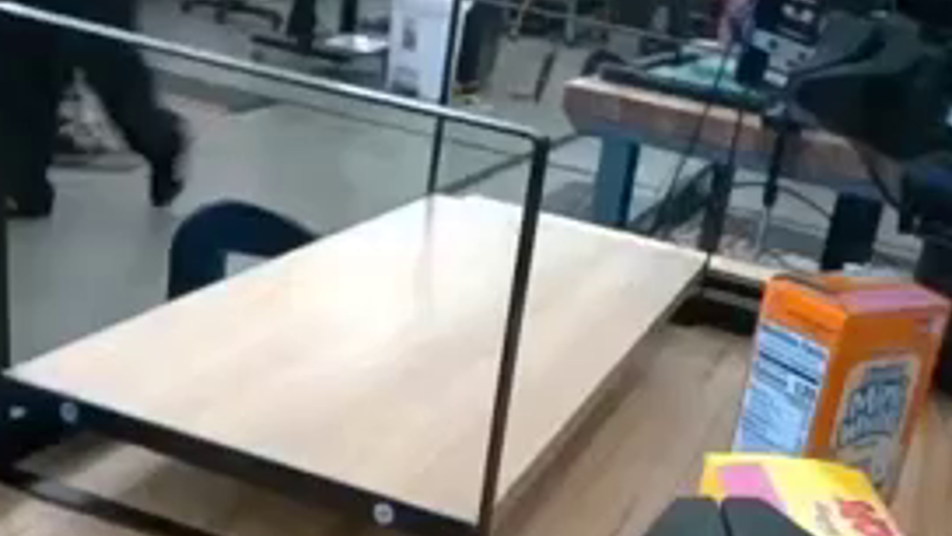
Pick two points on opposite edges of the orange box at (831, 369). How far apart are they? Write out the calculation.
Physical span ≈ 8.1 cm
Opposite edges: (752, 346), (924, 396)
Span in pixels = √((924 − 752)² + (396 − 346)²) = 179 px
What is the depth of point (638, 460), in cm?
55.4
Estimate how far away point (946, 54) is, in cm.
55.2
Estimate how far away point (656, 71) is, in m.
1.875
